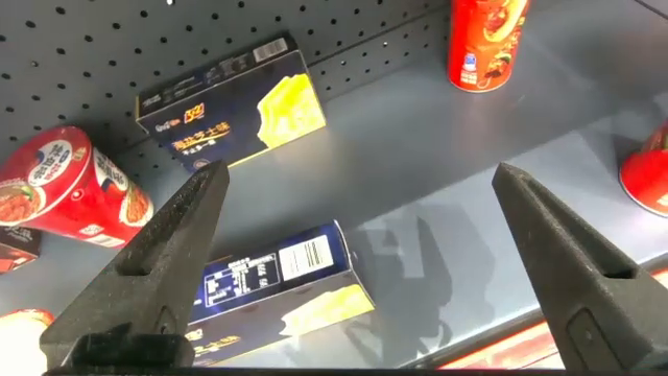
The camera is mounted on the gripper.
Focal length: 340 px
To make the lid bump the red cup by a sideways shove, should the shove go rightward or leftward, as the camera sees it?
rightward
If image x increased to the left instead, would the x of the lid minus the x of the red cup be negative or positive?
positive
